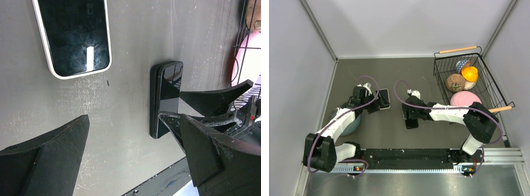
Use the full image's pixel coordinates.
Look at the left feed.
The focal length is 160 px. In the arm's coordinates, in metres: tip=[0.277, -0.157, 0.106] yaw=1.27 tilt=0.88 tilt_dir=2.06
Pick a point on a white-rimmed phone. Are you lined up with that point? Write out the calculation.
White-rimmed phone: pixel (75, 36)
Going straight down, the gripper lands at: (90, 97)
Error right in the picture ≈ -0.018 m
Error up in the picture ≈ 0.076 m
Picture right, in the arm's axes = (cos(yaw), sin(yaw)) = (cos(1.27), sin(1.27)) = (0.296, 0.955)
Picture up, in the arm's axes = (-sin(yaw), cos(yaw)) = (-0.955, 0.296)
Move = error right × picture right + error up × picture up = -0.018 × (0.296, 0.955) + 0.076 × (-0.955, 0.296) = (-0.078, 0.005) m
Goal = tip + move = (0.277, -0.157) + (-0.078, 0.005) = (0.199, -0.152) m
Length of the move = √((-0.078)² + 0.005²) = 0.078 m
Lined up (within 0.02 m)? 0.078 ≥ 0.02, so no
